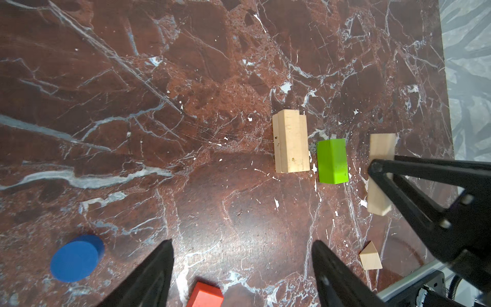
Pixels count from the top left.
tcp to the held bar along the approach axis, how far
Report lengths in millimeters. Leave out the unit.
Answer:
93
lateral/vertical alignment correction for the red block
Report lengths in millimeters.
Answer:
39 left and 118 down
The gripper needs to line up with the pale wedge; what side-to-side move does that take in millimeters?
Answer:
217 right
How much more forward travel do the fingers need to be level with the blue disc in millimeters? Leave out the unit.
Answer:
30
